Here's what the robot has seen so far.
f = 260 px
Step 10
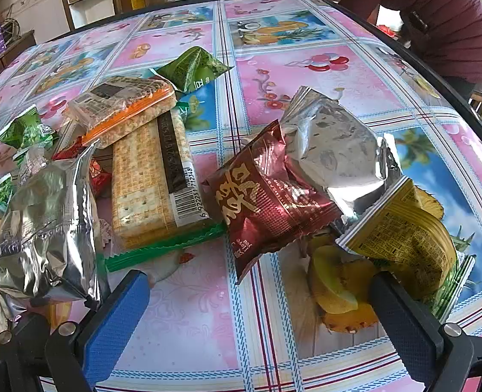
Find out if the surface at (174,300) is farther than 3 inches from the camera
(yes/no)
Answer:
Yes
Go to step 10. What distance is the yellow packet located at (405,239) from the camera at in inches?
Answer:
4
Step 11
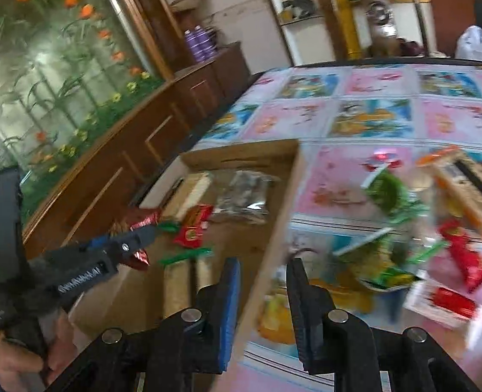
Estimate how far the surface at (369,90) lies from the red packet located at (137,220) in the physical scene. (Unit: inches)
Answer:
18
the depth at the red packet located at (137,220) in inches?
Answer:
9
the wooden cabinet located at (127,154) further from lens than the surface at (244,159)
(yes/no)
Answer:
Yes
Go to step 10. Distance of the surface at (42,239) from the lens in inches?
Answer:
3
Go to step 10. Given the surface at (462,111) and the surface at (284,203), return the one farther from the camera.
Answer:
surface at (462,111)
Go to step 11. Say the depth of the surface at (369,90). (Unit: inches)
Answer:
17
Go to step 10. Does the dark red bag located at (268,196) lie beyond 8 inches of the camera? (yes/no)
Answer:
No
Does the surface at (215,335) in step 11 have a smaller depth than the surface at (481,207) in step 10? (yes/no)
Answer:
Yes
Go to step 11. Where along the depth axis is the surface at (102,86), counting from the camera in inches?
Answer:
42
